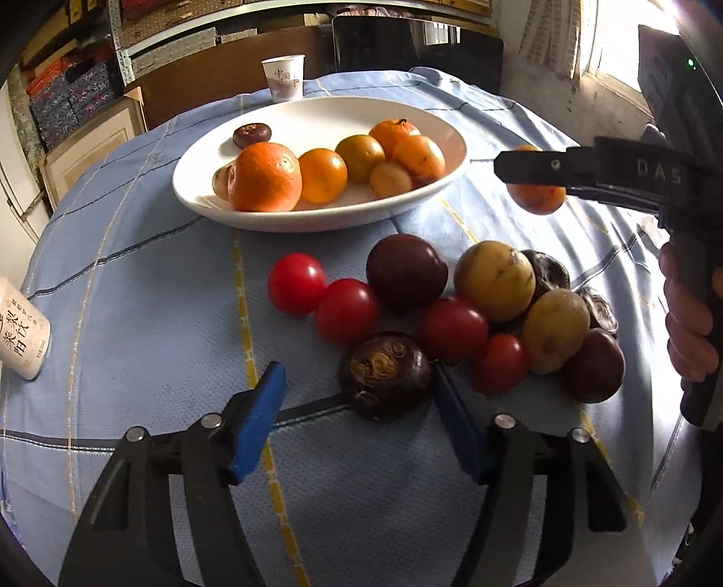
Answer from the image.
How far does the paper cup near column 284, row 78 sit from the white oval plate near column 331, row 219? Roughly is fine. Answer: ~388 mm
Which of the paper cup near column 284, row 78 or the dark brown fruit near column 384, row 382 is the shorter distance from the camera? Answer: The dark brown fruit
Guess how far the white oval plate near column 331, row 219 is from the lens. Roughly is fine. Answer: ~140 mm
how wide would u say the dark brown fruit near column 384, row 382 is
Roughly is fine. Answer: ~38 mm
